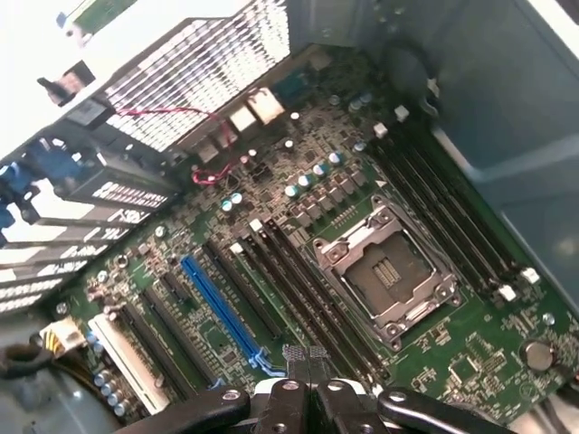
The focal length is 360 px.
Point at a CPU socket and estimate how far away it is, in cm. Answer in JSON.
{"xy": [389, 271], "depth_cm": 27.0}
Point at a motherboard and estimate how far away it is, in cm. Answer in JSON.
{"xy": [345, 240], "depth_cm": 26.9}
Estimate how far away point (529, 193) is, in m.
0.218
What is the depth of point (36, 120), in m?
0.132
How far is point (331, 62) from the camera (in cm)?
26.0
